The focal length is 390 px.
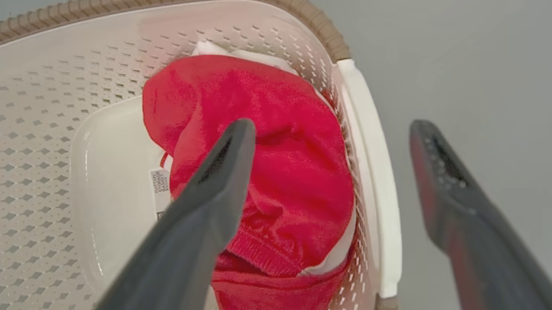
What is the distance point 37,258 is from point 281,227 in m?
0.235

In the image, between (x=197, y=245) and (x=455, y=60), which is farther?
(x=455, y=60)

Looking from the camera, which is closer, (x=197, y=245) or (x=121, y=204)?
(x=197, y=245)

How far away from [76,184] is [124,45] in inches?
7.18

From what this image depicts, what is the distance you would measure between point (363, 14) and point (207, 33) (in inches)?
6.46

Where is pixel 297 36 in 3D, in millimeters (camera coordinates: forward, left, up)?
(238, -13, 74)

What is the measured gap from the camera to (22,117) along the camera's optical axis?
1.145 ft

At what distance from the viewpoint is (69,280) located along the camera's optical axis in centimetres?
39.0

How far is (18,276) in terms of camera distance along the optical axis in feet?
1.151

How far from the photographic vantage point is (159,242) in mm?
77

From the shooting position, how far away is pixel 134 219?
0.406 metres

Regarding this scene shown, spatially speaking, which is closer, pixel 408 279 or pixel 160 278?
pixel 160 278

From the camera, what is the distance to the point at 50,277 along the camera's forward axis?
1.232 ft

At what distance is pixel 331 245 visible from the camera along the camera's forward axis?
0.905 feet

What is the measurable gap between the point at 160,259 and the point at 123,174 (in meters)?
0.358

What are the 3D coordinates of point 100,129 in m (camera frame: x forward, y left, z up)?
(0.405, 0.171, 0.026)

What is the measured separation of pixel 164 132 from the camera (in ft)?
1.072

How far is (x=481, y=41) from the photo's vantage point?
13.08 inches

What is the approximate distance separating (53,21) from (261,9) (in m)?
0.128

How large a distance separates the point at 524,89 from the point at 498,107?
29 millimetres

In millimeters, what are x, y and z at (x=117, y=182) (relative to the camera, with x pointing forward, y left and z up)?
(410, 154, -26)
